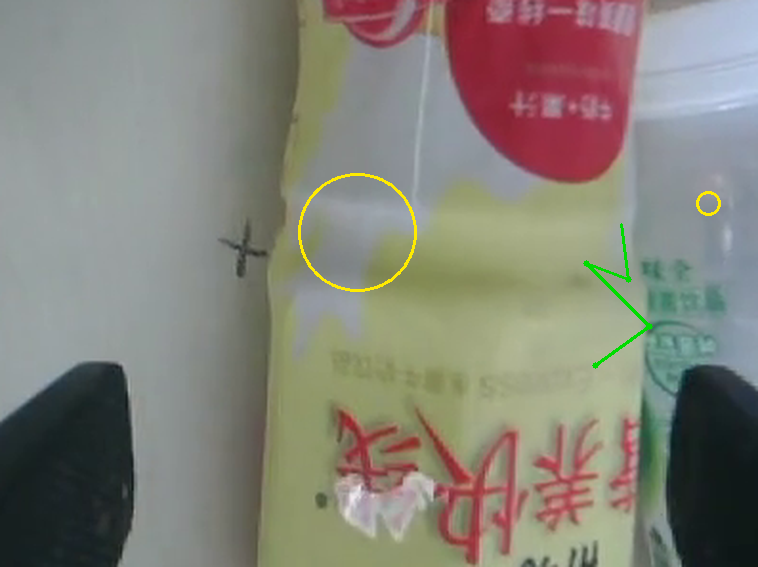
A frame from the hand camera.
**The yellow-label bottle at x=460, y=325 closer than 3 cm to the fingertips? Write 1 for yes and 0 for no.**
1

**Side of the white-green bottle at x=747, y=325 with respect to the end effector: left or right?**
Right.

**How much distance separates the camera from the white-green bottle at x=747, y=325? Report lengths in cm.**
15.0 cm.

